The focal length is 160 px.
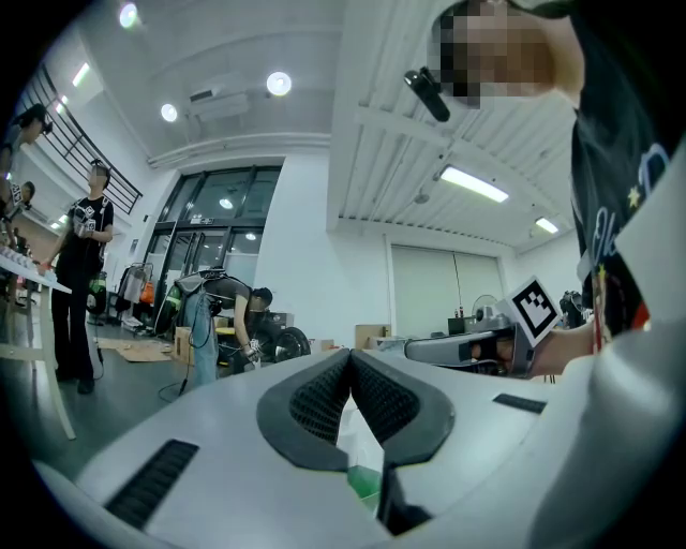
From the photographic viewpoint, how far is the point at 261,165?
3.564 m

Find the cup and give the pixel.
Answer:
(366, 481)

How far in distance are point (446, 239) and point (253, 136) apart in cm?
518.9

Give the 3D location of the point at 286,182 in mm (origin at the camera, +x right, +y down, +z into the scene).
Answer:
(-1260, -1951, 3119)

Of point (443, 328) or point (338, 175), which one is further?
point (443, 328)

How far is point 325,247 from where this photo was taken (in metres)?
2.876

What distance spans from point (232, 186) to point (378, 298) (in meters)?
4.495

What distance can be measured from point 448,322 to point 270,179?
5.144m

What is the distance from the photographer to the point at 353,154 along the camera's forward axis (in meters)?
1.701

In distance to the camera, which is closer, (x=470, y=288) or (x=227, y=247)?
(x=227, y=247)

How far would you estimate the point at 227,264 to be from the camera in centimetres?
284.5

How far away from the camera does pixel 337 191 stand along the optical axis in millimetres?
1993

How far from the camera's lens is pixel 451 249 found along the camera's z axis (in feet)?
10.918

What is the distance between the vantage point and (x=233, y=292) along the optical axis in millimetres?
1186

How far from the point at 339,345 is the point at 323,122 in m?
4.736

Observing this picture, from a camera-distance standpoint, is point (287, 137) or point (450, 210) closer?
point (450, 210)

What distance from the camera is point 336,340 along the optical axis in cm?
249.9

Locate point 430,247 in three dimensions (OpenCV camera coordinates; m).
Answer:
(1.845, -0.562, 3.252)
